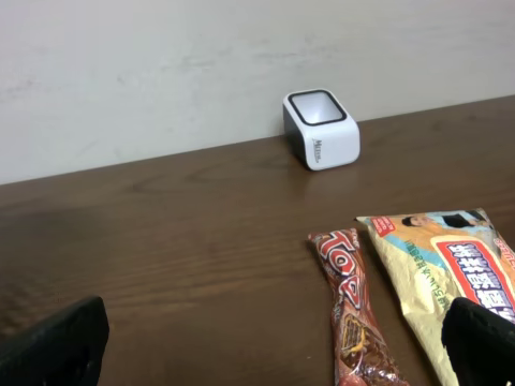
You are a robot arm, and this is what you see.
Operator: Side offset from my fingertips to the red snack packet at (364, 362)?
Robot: right 6.3 centimetres
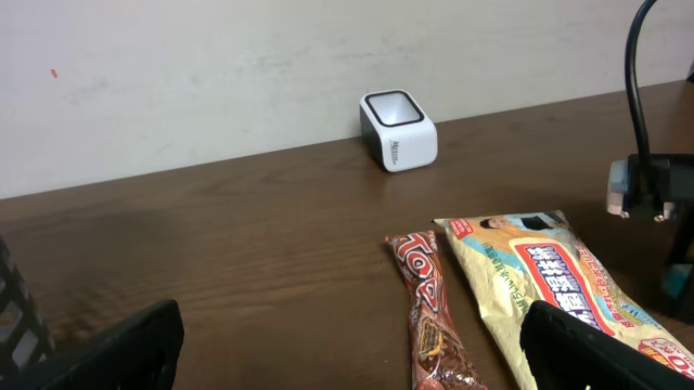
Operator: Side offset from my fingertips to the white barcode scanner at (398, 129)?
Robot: right 6.9 centimetres
